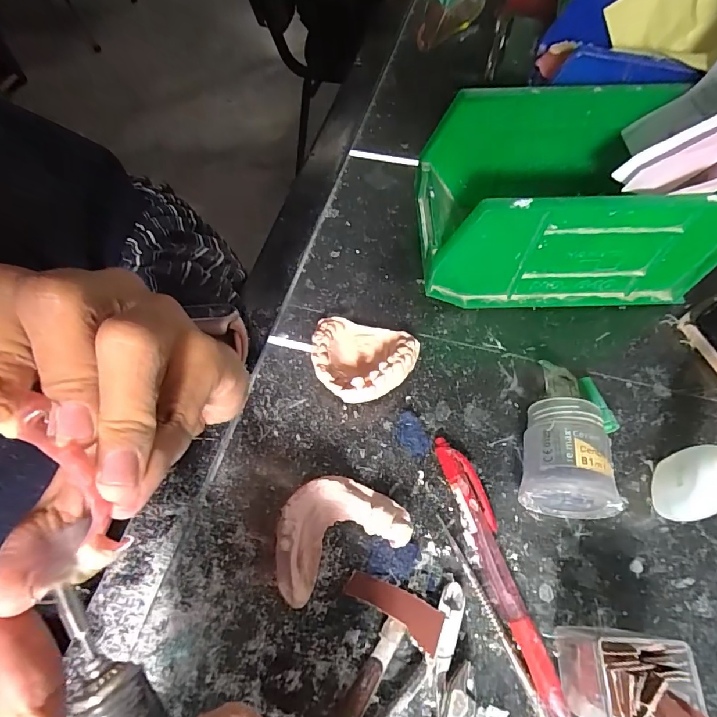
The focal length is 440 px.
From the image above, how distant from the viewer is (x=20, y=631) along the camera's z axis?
12.3 cm

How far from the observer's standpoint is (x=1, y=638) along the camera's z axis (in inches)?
4.67

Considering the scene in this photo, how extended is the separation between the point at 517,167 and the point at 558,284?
0.09m

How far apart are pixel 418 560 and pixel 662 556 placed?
12.4 centimetres

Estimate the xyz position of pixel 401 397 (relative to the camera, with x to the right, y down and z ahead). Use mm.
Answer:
(26, 24, 265)

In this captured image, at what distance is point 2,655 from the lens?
116mm

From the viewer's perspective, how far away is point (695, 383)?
0.27 m

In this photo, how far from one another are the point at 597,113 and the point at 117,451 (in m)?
0.31

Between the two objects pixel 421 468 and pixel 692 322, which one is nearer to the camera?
pixel 421 468

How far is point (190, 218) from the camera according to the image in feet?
1.15

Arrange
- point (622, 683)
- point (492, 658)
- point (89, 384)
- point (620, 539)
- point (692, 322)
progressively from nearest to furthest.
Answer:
point (89, 384) < point (622, 683) < point (492, 658) < point (620, 539) < point (692, 322)

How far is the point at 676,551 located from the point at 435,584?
0.12 metres

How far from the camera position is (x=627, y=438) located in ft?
0.82

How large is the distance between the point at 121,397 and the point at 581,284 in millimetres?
269

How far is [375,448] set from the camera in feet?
0.82

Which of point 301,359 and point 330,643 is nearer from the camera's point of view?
point 330,643

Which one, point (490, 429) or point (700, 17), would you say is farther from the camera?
point (700, 17)

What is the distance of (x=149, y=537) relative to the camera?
9.19 inches

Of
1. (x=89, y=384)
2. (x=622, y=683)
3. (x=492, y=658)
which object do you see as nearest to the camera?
(x=89, y=384)

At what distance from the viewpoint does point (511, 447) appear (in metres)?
0.25

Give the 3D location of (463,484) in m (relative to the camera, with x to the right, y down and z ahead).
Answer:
(0.055, 0.067, 0.229)

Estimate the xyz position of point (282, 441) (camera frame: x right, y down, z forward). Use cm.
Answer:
(-4.5, 4.9, 25.4)

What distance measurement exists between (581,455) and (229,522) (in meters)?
0.18
